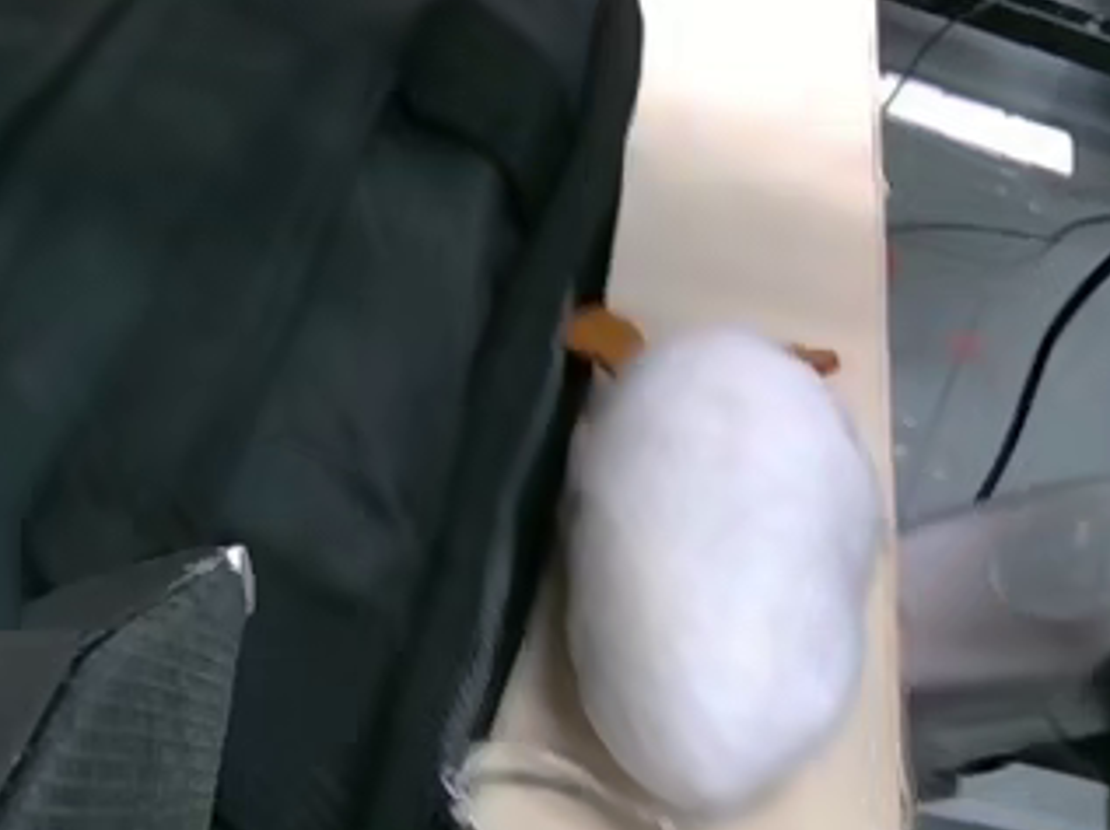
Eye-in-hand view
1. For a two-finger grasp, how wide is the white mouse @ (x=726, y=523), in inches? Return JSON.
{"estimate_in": 2.2}
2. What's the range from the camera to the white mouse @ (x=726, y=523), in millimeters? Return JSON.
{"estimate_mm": 242}
